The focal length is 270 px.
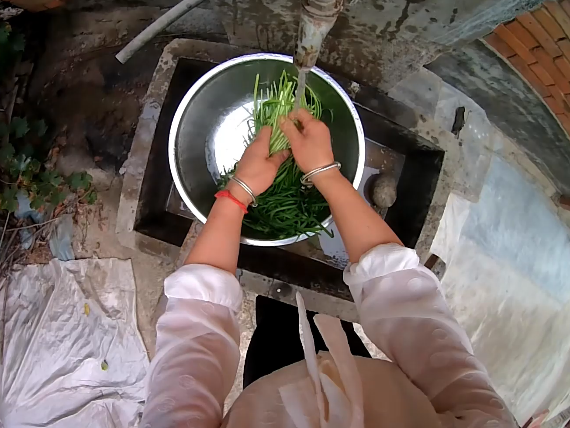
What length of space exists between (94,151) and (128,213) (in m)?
0.868

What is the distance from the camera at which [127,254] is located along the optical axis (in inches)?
46.76

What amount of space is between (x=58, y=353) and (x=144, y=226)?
1.302m

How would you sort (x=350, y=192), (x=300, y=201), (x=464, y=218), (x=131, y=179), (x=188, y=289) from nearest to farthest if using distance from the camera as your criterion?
1. (x=188, y=289)
2. (x=350, y=192)
3. (x=300, y=201)
4. (x=131, y=179)
5. (x=464, y=218)

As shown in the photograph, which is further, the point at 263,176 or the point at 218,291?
the point at 263,176

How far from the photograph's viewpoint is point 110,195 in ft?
3.732

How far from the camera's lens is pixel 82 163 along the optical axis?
3.475 ft

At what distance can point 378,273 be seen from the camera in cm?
32.6

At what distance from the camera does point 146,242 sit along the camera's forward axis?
23.61 inches

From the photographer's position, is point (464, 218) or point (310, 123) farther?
point (464, 218)

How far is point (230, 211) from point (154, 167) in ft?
1.195

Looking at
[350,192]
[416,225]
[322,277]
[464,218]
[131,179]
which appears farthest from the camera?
[464,218]

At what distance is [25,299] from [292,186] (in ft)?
5.841

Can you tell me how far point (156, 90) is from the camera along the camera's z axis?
535 millimetres

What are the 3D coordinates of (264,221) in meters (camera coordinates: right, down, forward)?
(-0.037, 0.013, 0.485)

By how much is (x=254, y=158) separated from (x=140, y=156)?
0.339m

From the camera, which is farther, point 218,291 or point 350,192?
point 350,192

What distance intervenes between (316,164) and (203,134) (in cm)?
27.5

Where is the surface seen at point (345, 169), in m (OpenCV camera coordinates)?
(0.120, -0.088, 0.513)

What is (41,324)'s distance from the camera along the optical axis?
992 millimetres

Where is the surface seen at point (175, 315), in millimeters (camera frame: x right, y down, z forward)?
(-136, 129, 301)

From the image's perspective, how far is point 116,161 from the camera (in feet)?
3.642

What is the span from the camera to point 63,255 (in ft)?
3.600
